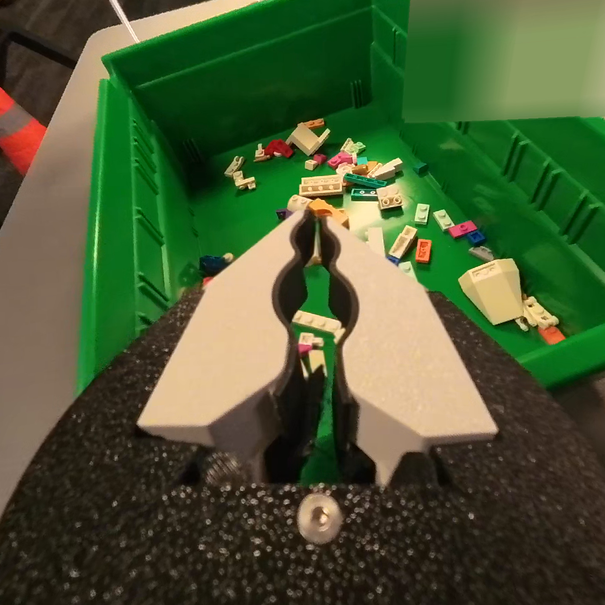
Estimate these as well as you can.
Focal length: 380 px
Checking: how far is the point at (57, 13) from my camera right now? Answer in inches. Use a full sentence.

The point at (57, 13) sits 108.1 inches from the camera.

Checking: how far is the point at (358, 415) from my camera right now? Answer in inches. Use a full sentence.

The point at (358, 415) sits 2.9 inches from the camera.

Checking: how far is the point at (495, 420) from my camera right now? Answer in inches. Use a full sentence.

The point at (495, 420) sits 2.7 inches from the camera.

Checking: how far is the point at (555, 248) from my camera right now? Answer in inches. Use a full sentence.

The point at (555, 248) sits 7.0 inches from the camera.

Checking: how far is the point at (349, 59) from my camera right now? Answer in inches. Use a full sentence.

The point at (349, 59) sits 11.5 inches from the camera.

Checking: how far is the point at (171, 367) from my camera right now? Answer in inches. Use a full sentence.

The point at (171, 367) sits 3.1 inches from the camera.

